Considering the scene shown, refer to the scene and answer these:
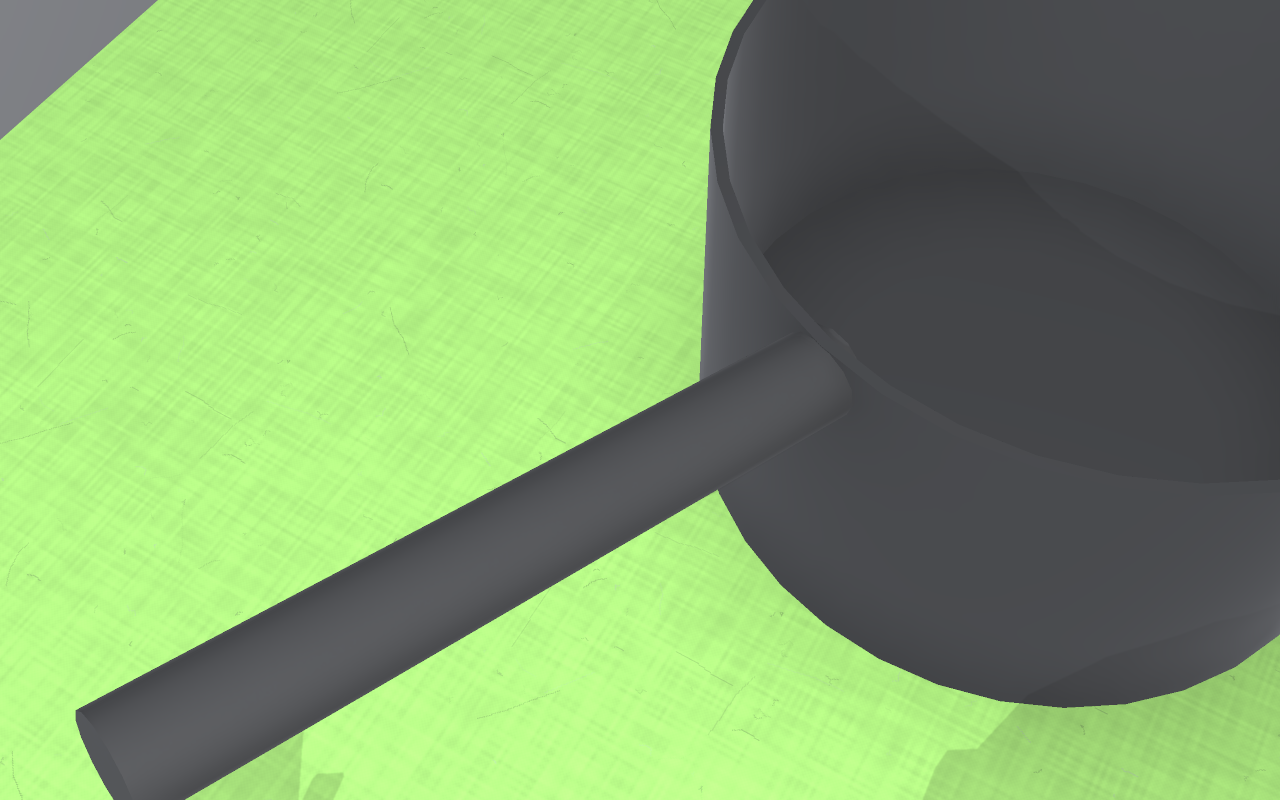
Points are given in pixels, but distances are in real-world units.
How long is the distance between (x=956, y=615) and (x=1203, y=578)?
0.197 feet

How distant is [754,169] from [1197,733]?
0.197 meters

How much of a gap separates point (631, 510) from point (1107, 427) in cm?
20.9

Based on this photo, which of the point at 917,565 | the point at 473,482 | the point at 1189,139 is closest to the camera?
the point at 917,565

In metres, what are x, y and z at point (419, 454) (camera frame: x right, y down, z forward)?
(-0.065, 0.016, 0.450)

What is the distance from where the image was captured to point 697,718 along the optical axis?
405 millimetres

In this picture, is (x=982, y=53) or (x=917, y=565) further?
(x=982, y=53)

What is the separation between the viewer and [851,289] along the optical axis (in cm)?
48.3

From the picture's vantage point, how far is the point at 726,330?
384 mm

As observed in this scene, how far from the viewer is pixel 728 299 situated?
1.225 feet

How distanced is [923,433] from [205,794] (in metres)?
0.206

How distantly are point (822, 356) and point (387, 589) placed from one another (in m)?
0.110

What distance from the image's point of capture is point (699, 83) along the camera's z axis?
539 mm

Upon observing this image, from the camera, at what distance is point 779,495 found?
39.5 cm

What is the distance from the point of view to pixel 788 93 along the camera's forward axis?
440mm

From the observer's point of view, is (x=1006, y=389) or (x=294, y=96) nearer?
(x=1006, y=389)

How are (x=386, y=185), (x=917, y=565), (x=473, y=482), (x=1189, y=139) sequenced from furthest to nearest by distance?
(x=386, y=185)
(x=1189, y=139)
(x=473, y=482)
(x=917, y=565)

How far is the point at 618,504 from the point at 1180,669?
180mm

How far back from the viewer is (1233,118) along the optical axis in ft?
1.515

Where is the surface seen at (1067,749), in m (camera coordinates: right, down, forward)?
(0.112, 0.092, 0.402)

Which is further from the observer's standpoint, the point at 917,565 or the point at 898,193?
the point at 898,193

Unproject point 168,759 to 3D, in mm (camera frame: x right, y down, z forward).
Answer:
(-77, 59, 249)

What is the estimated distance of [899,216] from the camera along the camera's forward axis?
50.0 cm
